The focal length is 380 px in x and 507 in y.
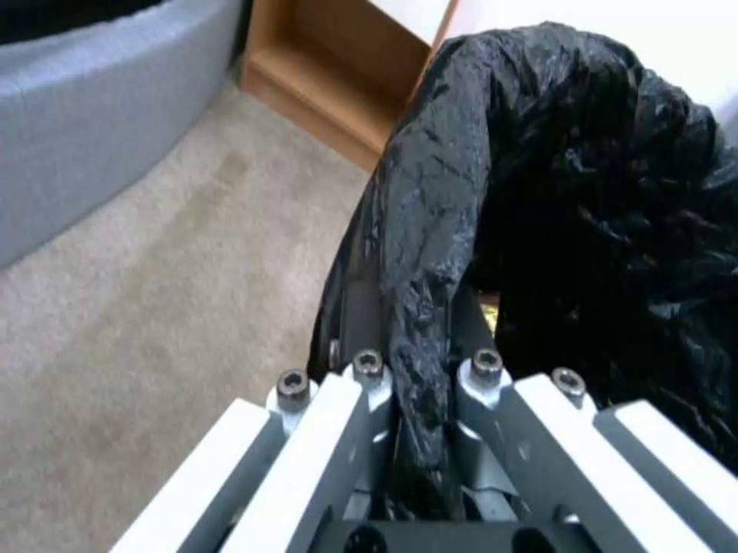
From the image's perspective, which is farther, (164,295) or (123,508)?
(164,295)

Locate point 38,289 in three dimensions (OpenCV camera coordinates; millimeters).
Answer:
(-411, 15, 459)

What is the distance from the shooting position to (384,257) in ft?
0.35

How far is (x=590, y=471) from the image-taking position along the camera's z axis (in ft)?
0.20

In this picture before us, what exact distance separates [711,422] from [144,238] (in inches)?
25.58

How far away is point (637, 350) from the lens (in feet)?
0.73

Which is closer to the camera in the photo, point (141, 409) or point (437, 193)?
point (437, 193)

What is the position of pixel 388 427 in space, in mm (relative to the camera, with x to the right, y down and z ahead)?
(5, 28, 92)

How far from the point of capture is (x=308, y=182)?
32.89 inches

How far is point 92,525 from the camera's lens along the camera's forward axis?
0.37 metres

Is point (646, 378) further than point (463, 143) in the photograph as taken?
Yes

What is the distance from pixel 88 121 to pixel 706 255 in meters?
0.62

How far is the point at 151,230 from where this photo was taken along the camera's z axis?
0.58 metres

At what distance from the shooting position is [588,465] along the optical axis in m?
0.06

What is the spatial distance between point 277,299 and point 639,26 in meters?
1.10

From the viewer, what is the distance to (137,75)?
1.712 feet

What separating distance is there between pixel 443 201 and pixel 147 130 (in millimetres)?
629
